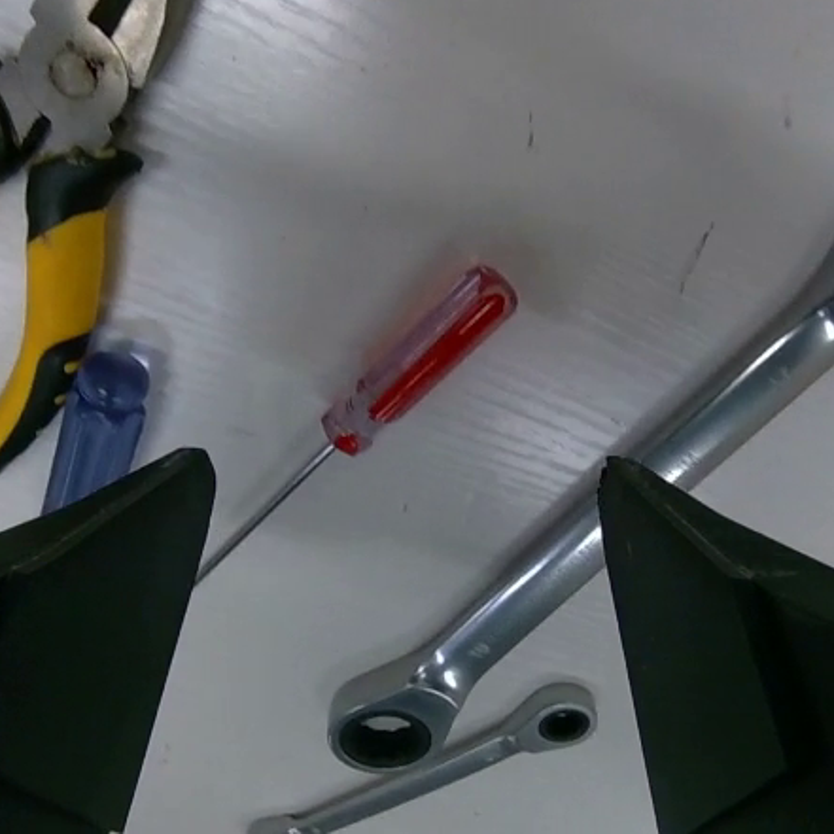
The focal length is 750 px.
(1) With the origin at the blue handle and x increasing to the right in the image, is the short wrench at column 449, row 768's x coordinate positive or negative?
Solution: positive
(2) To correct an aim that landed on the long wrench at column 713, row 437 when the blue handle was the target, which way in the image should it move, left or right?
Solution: left
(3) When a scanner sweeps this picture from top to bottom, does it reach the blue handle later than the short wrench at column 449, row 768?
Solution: no
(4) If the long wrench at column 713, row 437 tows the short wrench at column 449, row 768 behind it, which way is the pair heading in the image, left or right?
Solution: right
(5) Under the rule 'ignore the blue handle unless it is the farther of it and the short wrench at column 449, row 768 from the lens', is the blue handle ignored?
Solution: yes
